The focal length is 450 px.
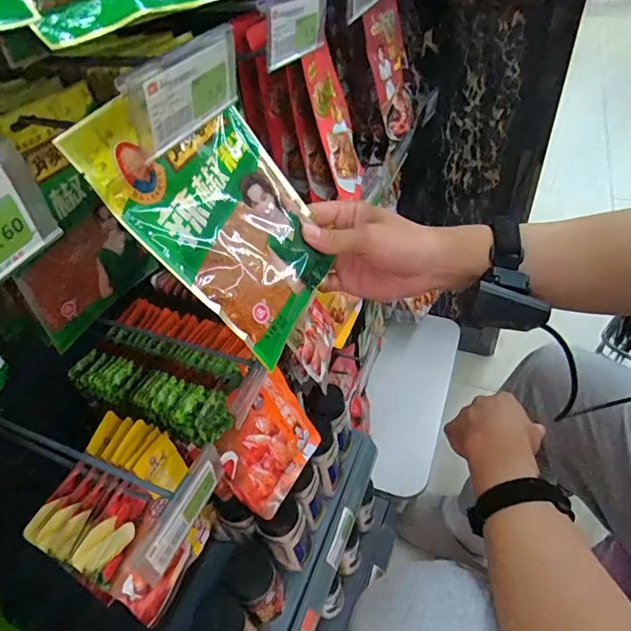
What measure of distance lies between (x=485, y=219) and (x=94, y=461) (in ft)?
3.292

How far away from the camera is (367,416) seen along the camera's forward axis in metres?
0.973

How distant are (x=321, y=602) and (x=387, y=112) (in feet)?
2.303

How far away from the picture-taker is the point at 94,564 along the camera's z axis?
0.364 metres

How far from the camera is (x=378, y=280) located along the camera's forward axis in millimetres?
421

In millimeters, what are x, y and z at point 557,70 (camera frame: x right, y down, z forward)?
(463, -469, 868)

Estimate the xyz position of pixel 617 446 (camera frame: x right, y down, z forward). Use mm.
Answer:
(360, 156, 541)

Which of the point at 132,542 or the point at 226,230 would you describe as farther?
the point at 132,542

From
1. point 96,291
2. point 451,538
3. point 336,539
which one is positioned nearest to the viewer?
point 96,291

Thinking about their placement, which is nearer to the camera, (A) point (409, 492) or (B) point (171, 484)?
(B) point (171, 484)

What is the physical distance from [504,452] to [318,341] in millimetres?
295

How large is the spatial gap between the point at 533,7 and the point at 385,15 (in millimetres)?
624

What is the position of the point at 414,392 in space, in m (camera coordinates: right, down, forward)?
(0.213, 0.165, 0.973)

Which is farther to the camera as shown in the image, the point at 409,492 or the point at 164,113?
the point at 409,492

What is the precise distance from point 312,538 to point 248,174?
0.528 m

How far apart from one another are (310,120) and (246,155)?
0.625 ft

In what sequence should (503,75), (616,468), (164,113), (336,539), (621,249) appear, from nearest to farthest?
(164,113) < (621,249) < (616,468) < (336,539) < (503,75)

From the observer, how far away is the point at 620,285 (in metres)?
0.399

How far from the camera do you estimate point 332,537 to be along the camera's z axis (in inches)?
26.22

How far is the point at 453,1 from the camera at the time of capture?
82.2cm

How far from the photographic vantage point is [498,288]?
36.9 cm

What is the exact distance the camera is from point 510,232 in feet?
1.284

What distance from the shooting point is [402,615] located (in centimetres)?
34.4
